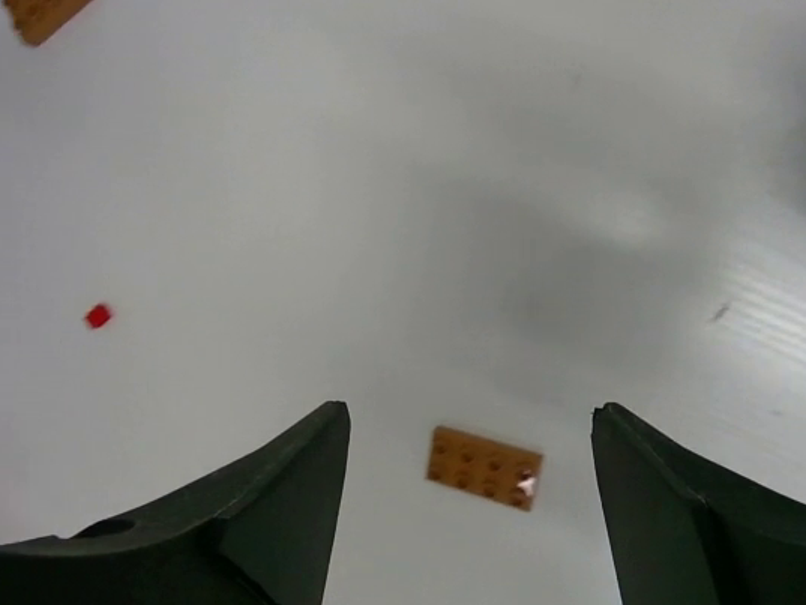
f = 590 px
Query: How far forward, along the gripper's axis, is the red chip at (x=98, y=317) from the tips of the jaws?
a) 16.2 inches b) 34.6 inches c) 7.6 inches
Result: c
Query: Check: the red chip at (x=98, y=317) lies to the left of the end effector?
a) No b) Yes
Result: b
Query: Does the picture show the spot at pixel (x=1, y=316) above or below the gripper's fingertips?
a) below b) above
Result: b
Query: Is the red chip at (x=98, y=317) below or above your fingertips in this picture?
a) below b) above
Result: b
